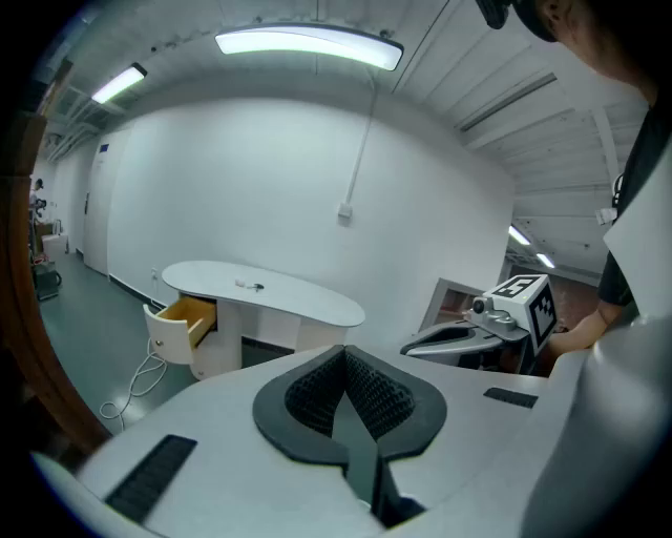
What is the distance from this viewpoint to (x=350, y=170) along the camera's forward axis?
109.5cm

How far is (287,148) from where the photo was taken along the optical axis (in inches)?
39.83

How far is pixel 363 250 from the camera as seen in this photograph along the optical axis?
4.032 ft

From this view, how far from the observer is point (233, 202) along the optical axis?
1.047m

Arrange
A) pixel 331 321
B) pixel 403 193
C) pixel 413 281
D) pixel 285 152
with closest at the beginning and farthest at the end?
pixel 331 321 → pixel 285 152 → pixel 403 193 → pixel 413 281

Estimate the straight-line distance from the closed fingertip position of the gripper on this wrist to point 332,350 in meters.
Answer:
0.018

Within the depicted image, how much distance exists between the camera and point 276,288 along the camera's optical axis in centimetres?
89.7

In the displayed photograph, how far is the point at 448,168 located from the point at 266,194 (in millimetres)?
1618

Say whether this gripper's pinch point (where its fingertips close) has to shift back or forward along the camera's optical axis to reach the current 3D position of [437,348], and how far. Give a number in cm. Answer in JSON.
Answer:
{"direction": "forward", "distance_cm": 3.0}

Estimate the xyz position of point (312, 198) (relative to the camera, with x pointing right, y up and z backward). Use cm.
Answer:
(-20.9, 53.0, -111.1)

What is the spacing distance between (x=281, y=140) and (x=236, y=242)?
0.878 m

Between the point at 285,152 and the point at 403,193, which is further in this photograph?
the point at 403,193

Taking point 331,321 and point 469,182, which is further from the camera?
point 469,182

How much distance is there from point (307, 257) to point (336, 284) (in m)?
0.311

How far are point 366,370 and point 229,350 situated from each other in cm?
113.6

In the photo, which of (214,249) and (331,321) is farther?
(214,249)

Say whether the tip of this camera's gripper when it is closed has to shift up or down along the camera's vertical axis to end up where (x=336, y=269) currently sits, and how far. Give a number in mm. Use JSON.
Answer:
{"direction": "up", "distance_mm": 50}

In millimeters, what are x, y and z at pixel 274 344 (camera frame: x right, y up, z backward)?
(-608, -693, -1321)

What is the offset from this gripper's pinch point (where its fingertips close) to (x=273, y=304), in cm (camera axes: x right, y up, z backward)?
(-32.5, -11.3, -60.0)

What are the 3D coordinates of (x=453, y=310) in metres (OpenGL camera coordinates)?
(1.139, -0.420, -1.383)

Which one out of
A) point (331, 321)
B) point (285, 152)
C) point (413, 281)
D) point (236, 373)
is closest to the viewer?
point (236, 373)

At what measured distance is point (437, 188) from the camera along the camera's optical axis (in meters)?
1.188

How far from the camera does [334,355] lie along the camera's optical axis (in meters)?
0.094

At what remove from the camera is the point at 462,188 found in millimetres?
1211

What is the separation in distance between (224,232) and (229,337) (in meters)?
0.802

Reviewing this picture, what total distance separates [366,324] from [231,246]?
4.315 feet

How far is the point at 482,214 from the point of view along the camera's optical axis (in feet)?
4.215
